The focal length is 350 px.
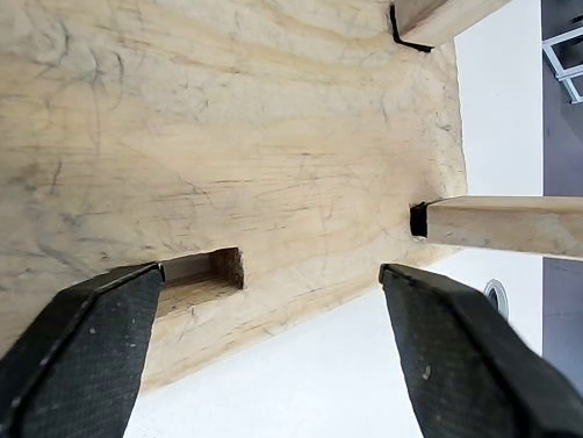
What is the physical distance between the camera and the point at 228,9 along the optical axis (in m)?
0.119

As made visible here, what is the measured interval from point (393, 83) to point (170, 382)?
0.163m

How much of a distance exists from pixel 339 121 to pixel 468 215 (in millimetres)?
73

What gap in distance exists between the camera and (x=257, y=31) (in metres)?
0.125

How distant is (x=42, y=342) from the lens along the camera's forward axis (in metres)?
0.055

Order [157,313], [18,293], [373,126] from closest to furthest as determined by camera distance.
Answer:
1. [18,293]
2. [157,313]
3. [373,126]

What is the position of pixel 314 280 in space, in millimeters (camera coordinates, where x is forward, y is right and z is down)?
(135, 9, 24)

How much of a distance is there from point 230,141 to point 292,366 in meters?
0.087

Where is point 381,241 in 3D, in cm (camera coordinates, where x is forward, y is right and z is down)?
(16.3, 4.1, 1.0)

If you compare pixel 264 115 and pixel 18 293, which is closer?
pixel 18 293

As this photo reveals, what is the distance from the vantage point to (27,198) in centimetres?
7.9

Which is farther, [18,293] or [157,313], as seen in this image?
[157,313]

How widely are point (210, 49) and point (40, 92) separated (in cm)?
5.1

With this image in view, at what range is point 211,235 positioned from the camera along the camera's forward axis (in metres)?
0.107

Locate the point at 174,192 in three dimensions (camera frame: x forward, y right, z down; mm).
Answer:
(101, -34, -8)

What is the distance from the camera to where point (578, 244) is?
14.3 cm

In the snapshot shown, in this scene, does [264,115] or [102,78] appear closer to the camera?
[102,78]

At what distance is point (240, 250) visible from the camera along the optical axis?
0.113 m

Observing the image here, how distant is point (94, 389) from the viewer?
0.061m

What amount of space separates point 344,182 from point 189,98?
0.069 meters

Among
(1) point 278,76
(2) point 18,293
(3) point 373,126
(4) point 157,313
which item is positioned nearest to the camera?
(2) point 18,293

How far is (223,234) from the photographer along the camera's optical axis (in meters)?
0.109
